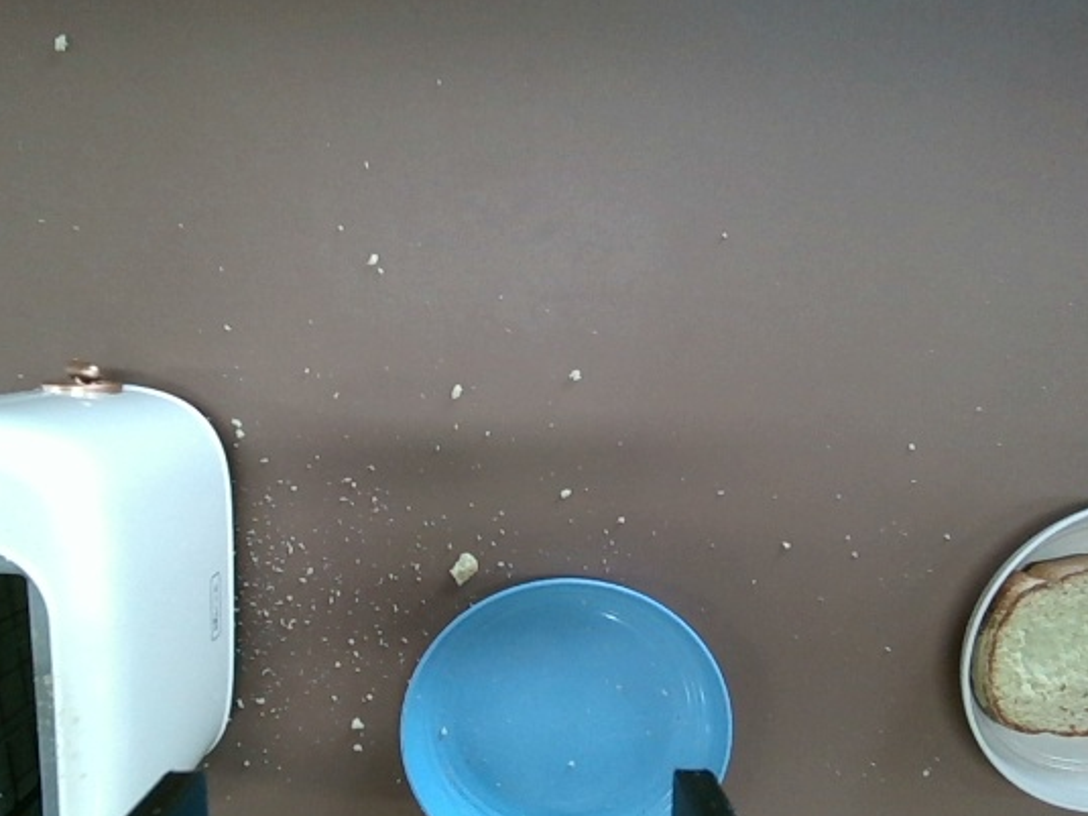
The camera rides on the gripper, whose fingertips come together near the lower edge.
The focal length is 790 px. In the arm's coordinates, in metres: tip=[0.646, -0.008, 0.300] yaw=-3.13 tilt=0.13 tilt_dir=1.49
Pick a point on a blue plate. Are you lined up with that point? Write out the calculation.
Blue plate: at (560, 703)
Where the gripper would land: (481, 484)
Gap right in the image: about 0.046 m
Gap up in the image: about -0.138 m
Image right, in the arm's axes = (cos(yaw), sin(yaw)) = (cos(-3.13), sin(-3.13)) = (-1.000, -0.012)
Image up, in the arm's axes = (-sin(yaw), cos(yaw)) = (0.012, -1.000)
Move = gap right * image right + gap up * image up = 0.046 * (-1.000, -0.012) + (-0.138) * (0.012, -1.000) = (-0.048, 0.137) m
New position = tip + move = (0.646, -0.008) + (-0.048, 0.137) = (0.598, 0.129) m
Distance to move = sqrt((-0.048)^2 + 0.137^2) = 0.145 m
Lined up (within 0.02 m)? 0.145 >= 0.02, so no
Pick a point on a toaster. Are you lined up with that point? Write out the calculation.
Toaster: at (59, 515)
Where the gripper would land: (481, 484)
Gap right in the image: about -0.160 m
Gap up in the image: about 0.023 m (measured in the arm's xy plane; from this camera angle, the point appears below the landing spot)
Image right, in the arm's axes = (cos(yaw), sin(yaw)) = (cos(-3.13), sin(-3.13)) = (-1.000, -0.012)
Image up, in the arm's axes = (-sin(yaw), cos(yaw)) = (0.012, -1.000)
Move = gap right * image right + gap up * image up = -0.160 * (-1.000, -0.012) + 0.023 * (0.012, -1.000) = (0.160, -0.021) m
New position = tip + move = (0.646, -0.008) + (0.160, -0.021) = (0.806, -0.029) m
Distance to move = sqrt(0.160^2 + (-0.021)^2) = 0.161 m
Lined up (within 0.02 m)? 0.161 >= 0.02, so no
